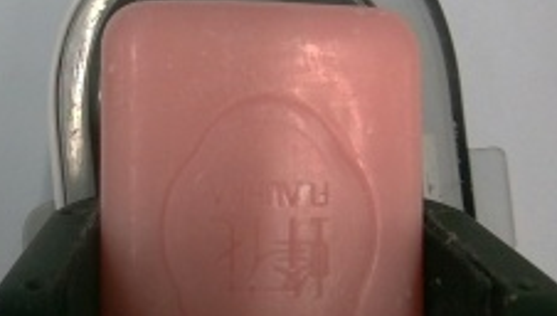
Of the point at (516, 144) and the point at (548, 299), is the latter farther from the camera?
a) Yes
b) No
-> b
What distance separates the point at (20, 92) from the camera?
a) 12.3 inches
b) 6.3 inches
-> b
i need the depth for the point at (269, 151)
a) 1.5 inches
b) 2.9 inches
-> b
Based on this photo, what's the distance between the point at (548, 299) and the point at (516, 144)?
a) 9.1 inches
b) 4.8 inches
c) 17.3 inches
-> b
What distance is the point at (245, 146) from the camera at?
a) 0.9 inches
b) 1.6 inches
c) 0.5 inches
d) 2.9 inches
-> d
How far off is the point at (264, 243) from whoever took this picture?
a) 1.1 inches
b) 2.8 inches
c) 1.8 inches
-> b
